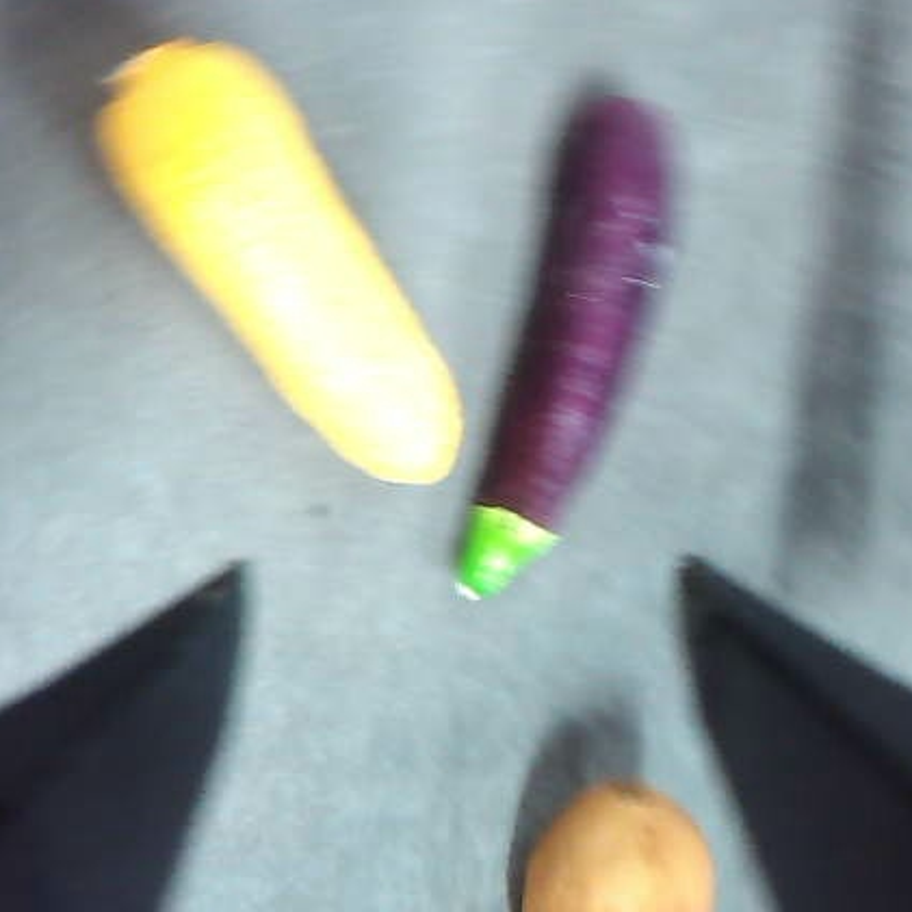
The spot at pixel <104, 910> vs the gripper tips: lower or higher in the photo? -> Lower
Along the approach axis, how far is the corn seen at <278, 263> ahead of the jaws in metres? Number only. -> 0.134
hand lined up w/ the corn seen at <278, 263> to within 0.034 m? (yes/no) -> No
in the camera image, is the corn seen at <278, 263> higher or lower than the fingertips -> Higher
